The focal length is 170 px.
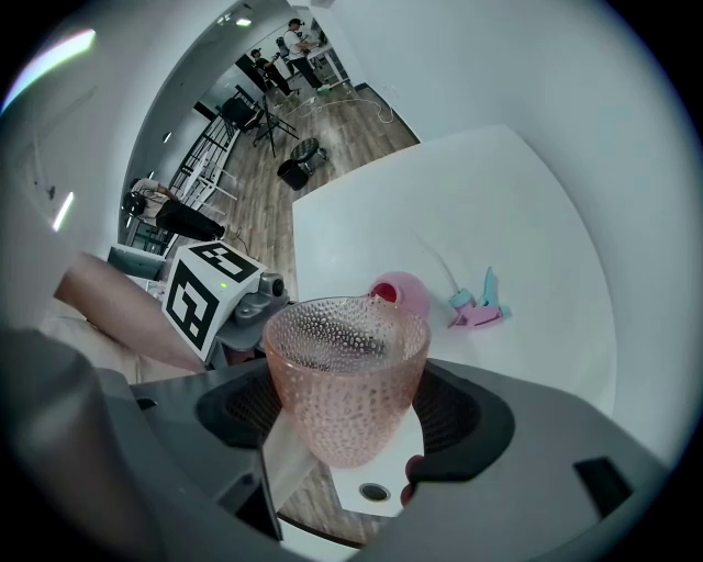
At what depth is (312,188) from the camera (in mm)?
1571

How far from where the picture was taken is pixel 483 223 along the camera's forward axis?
227 mm

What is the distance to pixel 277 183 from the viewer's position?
1.86 meters

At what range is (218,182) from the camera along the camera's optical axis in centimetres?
298.1

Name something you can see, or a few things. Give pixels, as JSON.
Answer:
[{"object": "pink dimpled cup", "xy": [345, 372]}]

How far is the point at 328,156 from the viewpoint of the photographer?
159.2 centimetres

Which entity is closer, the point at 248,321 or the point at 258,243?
the point at 248,321

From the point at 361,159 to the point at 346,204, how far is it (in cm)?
142.4

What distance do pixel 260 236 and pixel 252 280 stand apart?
6.286 ft

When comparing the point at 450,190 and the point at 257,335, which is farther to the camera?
the point at 450,190

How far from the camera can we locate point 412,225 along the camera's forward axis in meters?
0.28

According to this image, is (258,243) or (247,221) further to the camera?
(247,221)

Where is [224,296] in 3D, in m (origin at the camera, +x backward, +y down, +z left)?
(-0.091, 0.012, 0.078)

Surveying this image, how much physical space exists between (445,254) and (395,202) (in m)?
0.14

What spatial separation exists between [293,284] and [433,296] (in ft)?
4.22

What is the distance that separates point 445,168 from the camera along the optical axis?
27.2cm

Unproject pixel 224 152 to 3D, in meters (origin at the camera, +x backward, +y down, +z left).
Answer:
(-2.991, -3.135, 3.071)

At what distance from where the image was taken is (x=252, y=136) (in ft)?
9.47
